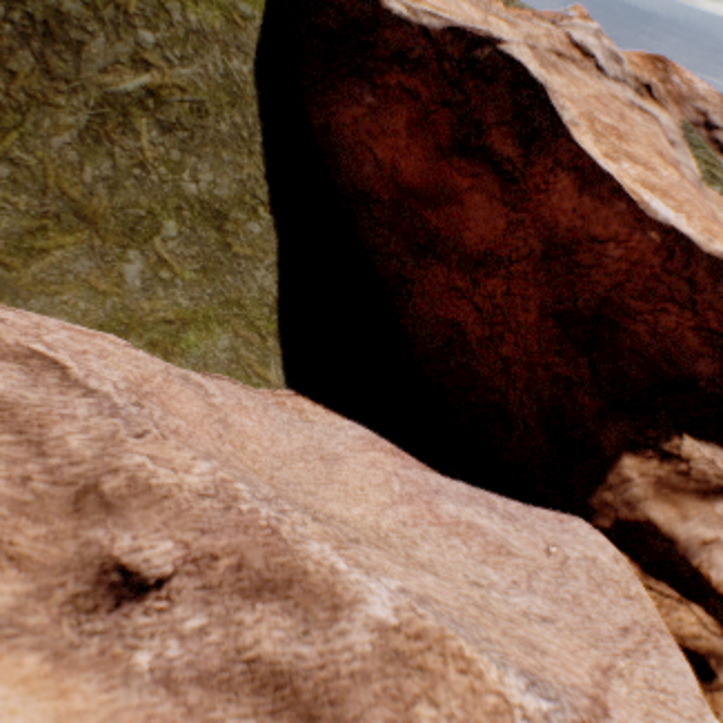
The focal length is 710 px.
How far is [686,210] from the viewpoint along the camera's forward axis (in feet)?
72.8

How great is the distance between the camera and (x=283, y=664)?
11.2 metres

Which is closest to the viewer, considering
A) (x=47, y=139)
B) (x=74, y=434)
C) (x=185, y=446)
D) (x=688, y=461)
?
(x=74, y=434)

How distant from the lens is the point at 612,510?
2024cm

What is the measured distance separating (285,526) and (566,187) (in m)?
13.5

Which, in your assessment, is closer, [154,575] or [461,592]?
[154,575]

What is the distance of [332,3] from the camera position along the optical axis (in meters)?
23.6

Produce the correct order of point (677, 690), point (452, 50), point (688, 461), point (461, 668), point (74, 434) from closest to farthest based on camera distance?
point (461, 668), point (74, 434), point (677, 690), point (688, 461), point (452, 50)

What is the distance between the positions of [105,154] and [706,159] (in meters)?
27.5

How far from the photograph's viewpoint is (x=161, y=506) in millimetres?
12932

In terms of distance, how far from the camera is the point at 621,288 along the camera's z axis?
21.6m

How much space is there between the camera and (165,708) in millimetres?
10678

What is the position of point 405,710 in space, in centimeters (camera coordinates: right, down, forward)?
(66, 516, 1103)

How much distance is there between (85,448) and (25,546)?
2043 millimetres

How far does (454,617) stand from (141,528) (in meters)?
5.68

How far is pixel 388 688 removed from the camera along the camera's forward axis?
11.2 metres

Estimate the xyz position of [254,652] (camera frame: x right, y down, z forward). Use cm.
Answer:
(-165, 444, 1130)

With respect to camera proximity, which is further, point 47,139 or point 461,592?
point 47,139

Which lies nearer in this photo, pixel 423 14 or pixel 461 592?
pixel 461 592

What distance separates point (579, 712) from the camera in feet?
38.8

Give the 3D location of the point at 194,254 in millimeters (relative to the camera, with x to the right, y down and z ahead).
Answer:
(-4783, -3127, 20212)

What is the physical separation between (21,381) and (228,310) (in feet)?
22.9

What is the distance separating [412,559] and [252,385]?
7033mm
